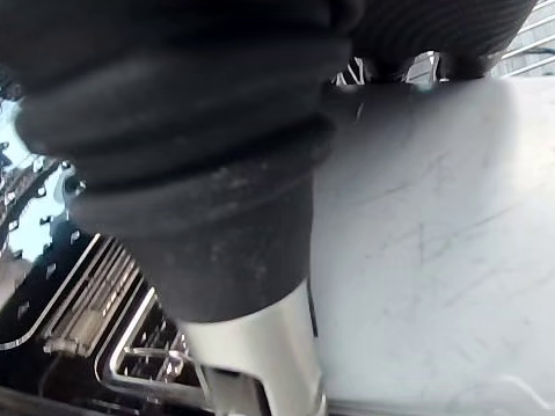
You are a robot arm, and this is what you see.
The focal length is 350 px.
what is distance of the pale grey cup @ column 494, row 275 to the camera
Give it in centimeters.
7.4
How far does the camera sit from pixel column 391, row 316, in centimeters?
7.8
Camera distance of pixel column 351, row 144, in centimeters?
9.9
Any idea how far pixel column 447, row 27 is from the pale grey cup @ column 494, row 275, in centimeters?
5.6
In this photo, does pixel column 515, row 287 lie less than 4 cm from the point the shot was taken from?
no
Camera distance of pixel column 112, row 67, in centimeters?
4.5
